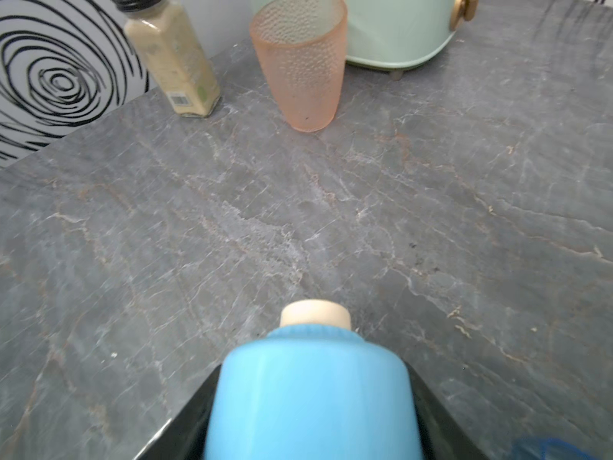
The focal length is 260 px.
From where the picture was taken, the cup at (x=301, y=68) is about 18.7 cm away.
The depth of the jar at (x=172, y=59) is 22.8 cm.
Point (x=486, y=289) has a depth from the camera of 15.9 cm.
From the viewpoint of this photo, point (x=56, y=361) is 18.1 cm away.
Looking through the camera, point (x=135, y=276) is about 20.2 cm away.
